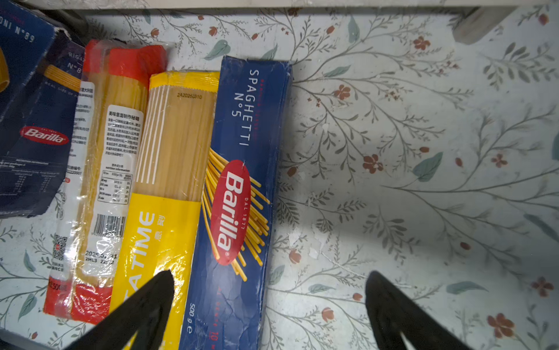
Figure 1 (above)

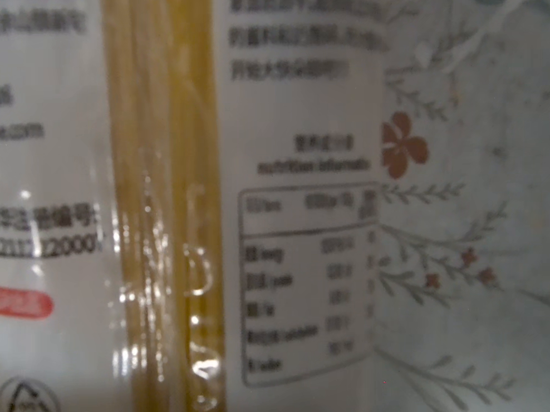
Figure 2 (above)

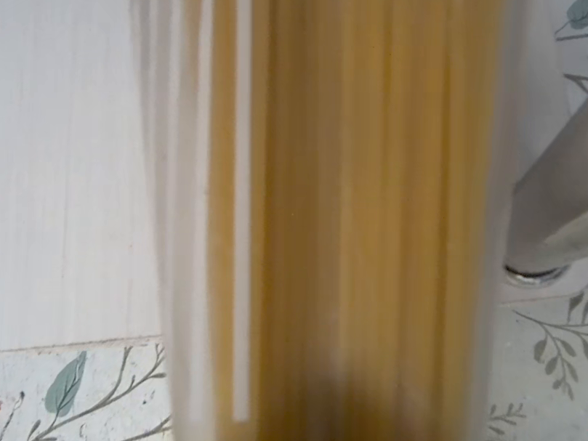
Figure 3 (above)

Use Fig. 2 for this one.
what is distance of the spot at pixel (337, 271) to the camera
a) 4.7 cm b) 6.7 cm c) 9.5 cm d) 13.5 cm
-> b)
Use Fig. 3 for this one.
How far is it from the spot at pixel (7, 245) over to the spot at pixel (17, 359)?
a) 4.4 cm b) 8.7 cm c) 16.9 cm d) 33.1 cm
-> b)
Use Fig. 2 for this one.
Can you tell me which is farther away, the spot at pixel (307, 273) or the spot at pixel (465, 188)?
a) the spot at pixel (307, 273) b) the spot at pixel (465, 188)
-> b)
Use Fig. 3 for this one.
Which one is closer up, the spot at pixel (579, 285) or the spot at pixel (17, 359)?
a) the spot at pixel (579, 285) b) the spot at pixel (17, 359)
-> a)
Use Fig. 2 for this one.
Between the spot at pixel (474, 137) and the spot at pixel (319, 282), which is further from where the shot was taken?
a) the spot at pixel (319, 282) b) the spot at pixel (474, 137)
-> b)
